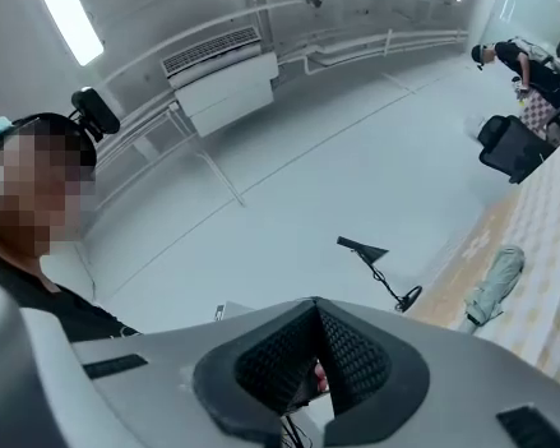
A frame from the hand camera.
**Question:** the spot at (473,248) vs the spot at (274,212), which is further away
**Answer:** That's the spot at (274,212).

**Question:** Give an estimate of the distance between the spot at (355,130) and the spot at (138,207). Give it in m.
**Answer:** ~2.35 meters

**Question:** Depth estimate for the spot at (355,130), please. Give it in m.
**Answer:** Roughly 1.71 meters.

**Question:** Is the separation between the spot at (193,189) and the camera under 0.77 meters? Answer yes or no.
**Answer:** No

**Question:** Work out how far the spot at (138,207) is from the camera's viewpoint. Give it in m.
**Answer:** About 1.82 meters from the camera.

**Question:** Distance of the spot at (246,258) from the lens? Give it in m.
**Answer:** Around 1.43 meters.

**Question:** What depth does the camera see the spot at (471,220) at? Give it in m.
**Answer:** Close to 1.12 meters.

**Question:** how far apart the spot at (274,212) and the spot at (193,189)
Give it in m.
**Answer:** About 0.84 meters, straight-line.

